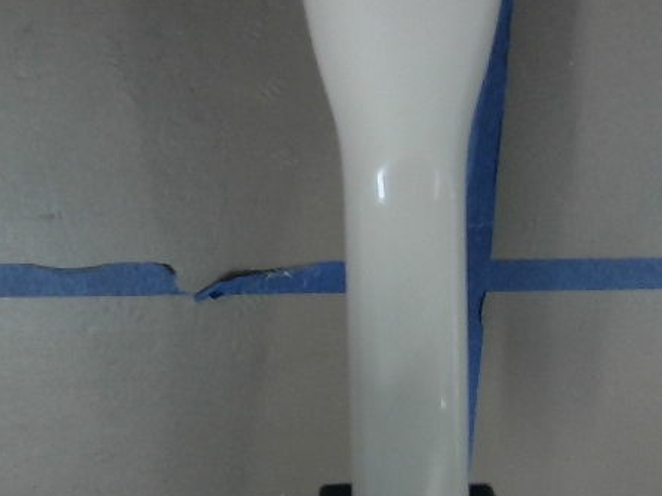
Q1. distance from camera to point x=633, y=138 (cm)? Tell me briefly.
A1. Point x=633, y=138 sits about 18 centimeters away.

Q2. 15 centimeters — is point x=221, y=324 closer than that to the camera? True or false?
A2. false

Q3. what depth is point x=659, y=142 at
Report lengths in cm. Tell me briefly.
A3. Point x=659, y=142 sits about 18 centimeters away.

